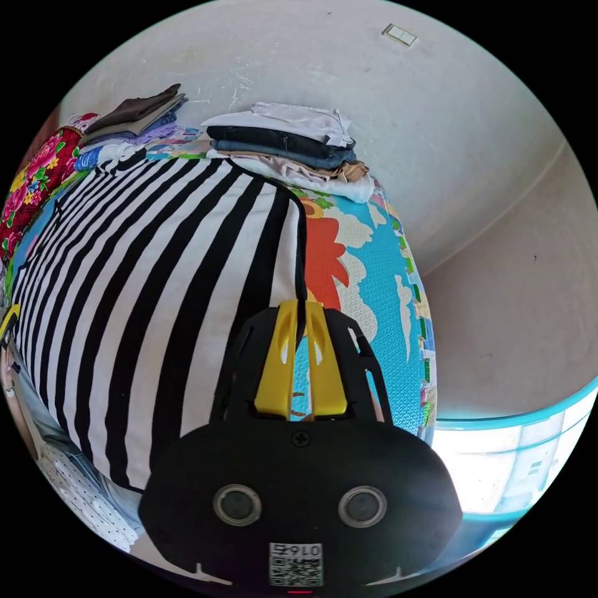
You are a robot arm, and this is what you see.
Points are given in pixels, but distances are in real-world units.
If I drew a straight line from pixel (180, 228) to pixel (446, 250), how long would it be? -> around 73.7 inches
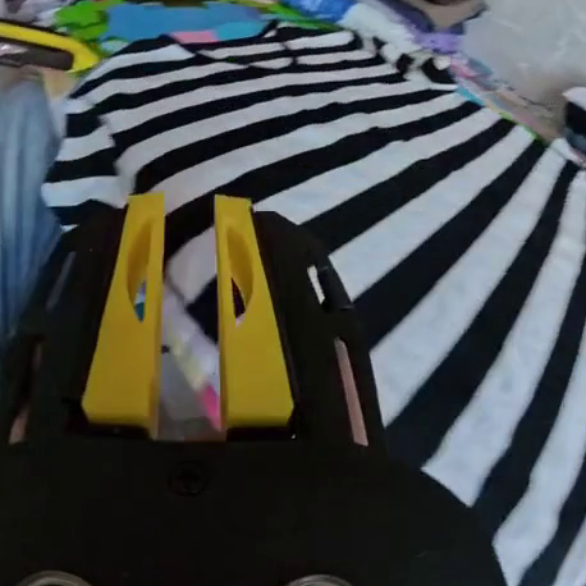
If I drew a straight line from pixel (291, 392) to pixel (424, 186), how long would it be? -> around 16.1 inches
